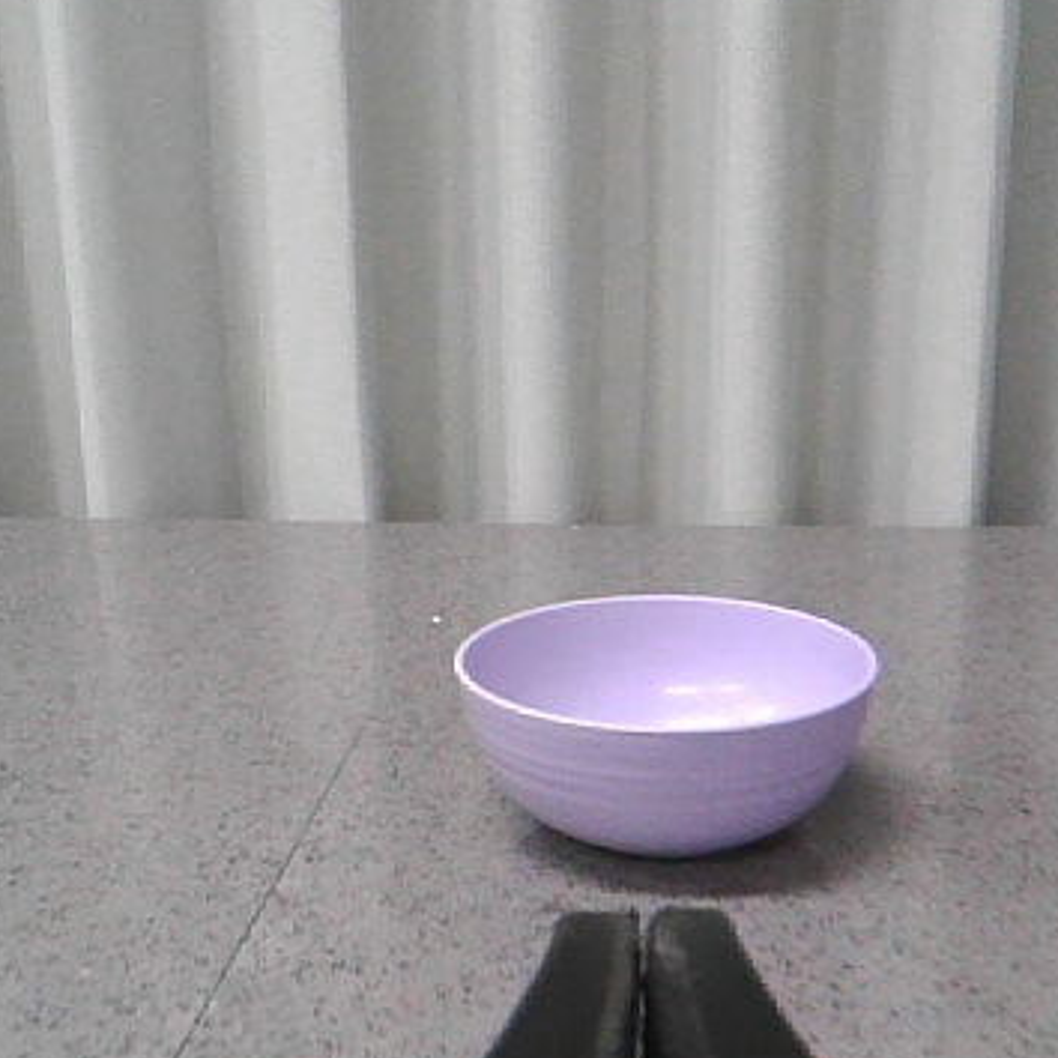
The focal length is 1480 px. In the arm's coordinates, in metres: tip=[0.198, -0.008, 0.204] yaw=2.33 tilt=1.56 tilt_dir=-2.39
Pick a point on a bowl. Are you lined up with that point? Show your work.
Bowl: at (691, 757)
Spot straight below the gripper: below the picture
Offset right in the picture ≈ 0.016 m
Offset up in the picture ≈ 0.266 m
Picture right, in the arm's axes = (cos(yaw), sin(yaw)) = (cos(2.33), sin(2.33)) = (-0.688, 0.725)
Picture up, in the arm's axes = (-sin(yaw), cos(yaw)) = (-0.725, -0.688)
Move = offset right × picture right + offset up × picture up = 0.016 × (-0.688, 0.725) + 0.266 × (-0.725, -0.688) = (-0.204, -0.171) m
Goal = tip + move = (0.198, -0.008) + (-0.204, -0.171) = (-0.006, -0.179) m
Distance to move = √((-0.204)² + (-0.171)²) = 0.266 m
Lined up (within 0.02 m)? 0.266 ≥ 0.02, so no
